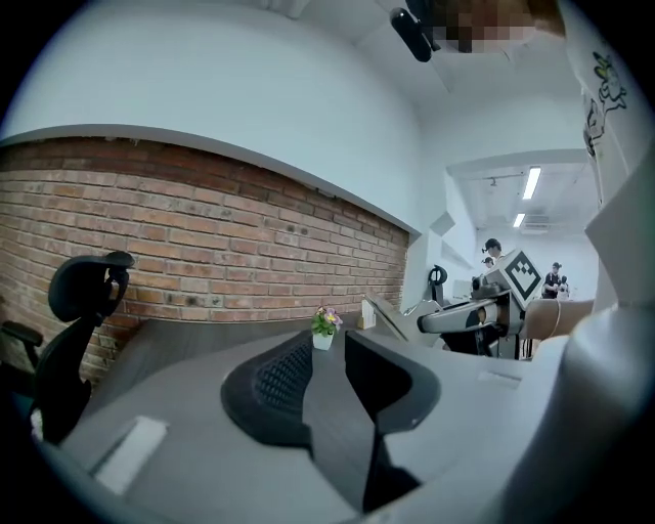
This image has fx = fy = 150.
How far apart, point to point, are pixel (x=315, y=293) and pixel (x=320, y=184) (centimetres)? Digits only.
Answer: 53.9
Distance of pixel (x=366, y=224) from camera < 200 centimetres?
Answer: yes
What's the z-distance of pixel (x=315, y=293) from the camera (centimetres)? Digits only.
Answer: 79.9
